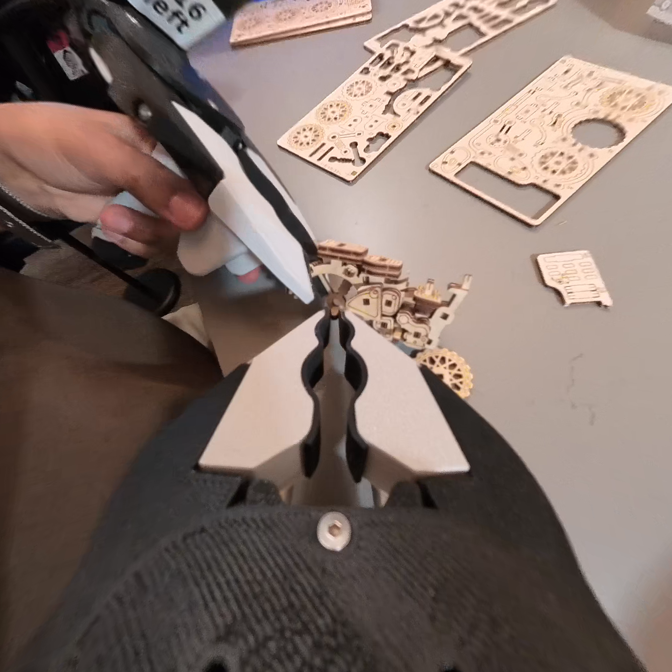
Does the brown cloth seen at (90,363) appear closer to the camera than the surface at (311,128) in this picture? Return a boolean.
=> true
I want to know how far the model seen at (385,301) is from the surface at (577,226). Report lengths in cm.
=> 14 cm
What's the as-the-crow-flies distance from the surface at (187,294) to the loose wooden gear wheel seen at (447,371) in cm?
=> 120 cm
